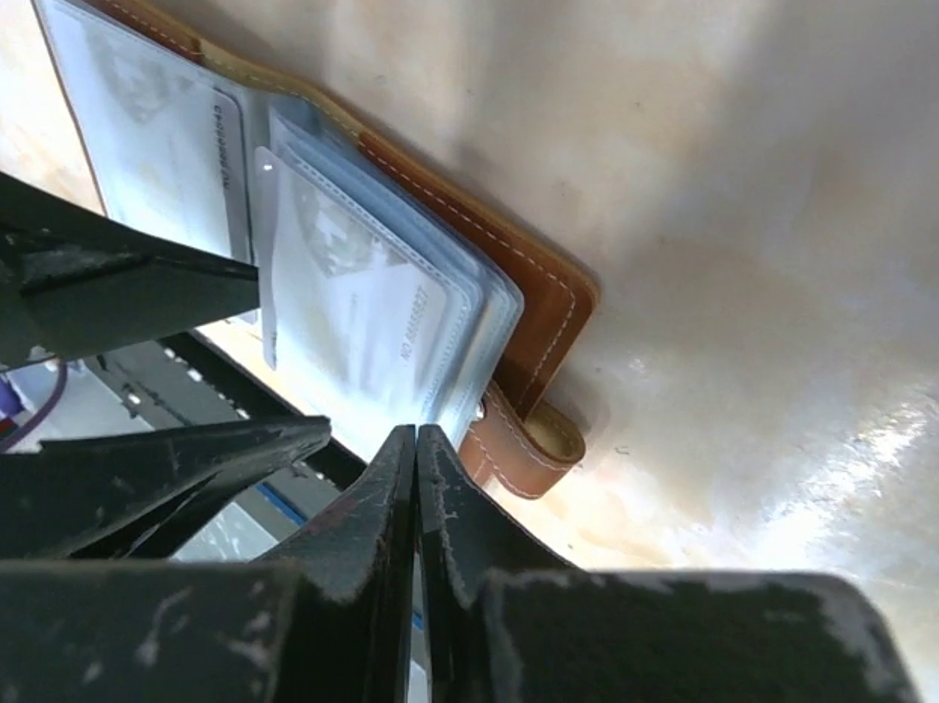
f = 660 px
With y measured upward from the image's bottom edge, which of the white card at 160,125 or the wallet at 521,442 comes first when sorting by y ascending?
the wallet
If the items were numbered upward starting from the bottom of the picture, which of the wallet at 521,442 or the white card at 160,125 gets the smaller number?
the wallet
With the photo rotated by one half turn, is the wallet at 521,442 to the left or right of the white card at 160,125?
left
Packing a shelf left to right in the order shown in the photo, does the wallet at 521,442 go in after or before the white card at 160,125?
after
